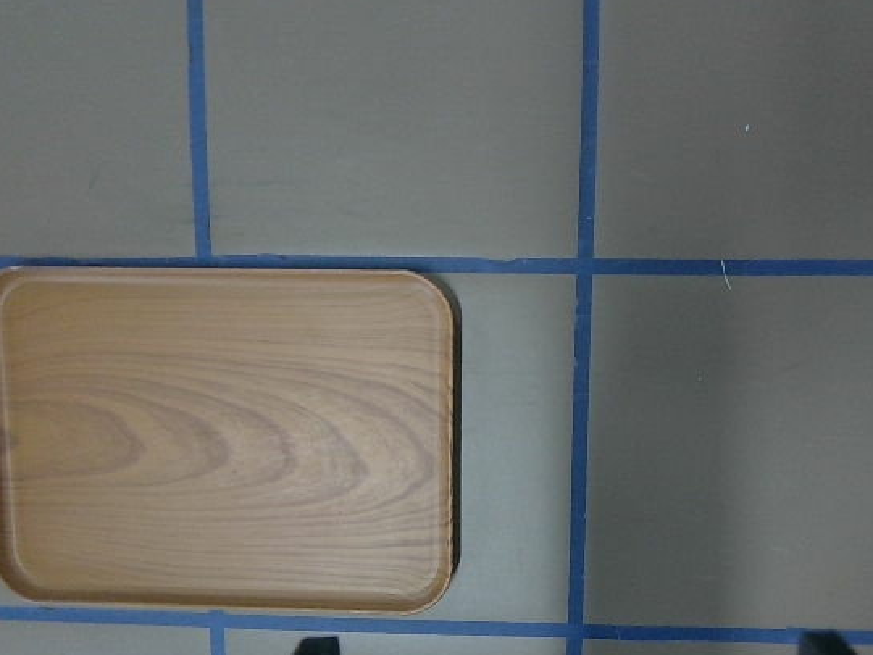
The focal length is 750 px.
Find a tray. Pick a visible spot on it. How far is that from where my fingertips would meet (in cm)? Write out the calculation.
Where the fingertips would meet: at (564, 652), depth ≈ 16.0 cm
Tray: at (217, 438), depth ≈ 49.1 cm
Forward = object depth − fingertip depth = 49.1 − 16.0 = 33.1 cm
Right of the fingertips ≈ -20.4 cm
Down from the fingertips ≈ -2.1 cm
Distance = √(forward² + right² + down²) = √(33.1² + (-20.4)² + (-2.1)²) = 38.9 cm
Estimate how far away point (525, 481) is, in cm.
48.8
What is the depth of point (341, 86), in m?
0.462
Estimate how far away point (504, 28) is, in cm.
45.4
